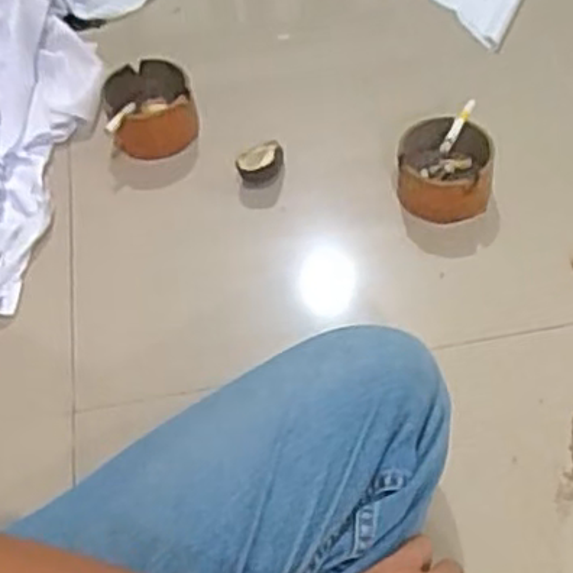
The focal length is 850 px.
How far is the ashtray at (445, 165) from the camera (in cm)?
74.3
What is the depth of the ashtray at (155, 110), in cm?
81.5
